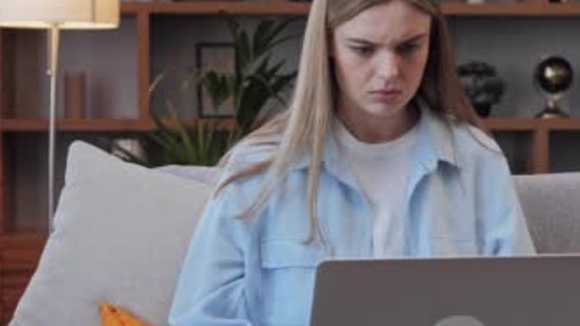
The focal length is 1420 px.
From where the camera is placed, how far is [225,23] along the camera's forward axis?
4689 millimetres

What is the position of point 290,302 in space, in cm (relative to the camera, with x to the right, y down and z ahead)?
(0, 20, 204)

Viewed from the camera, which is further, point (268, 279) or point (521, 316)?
point (268, 279)

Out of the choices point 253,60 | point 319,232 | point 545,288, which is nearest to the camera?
point 545,288

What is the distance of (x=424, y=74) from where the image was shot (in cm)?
221

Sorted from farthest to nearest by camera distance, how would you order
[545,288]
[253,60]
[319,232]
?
[253,60] > [319,232] > [545,288]

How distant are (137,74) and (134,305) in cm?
251

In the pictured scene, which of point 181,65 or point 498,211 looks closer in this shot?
point 498,211

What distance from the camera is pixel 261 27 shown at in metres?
4.08

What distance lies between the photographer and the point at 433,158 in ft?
6.93

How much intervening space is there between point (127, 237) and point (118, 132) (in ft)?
8.15

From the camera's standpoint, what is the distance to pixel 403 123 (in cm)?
221

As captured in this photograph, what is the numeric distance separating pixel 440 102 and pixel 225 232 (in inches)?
16.2

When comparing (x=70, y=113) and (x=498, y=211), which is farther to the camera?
(x=70, y=113)

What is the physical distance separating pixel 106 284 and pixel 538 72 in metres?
2.73

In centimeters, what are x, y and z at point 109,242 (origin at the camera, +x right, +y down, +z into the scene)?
(-27, 12, 212)

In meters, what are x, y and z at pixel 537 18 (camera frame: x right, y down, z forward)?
(0.82, -0.48, 4.72)

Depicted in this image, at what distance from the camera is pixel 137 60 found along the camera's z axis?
450cm

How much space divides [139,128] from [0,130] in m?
0.42

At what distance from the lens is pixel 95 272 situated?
6.89 feet

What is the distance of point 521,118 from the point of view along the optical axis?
452 centimetres

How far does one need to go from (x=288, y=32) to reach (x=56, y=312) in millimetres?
2651

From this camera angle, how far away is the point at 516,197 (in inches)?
83.1
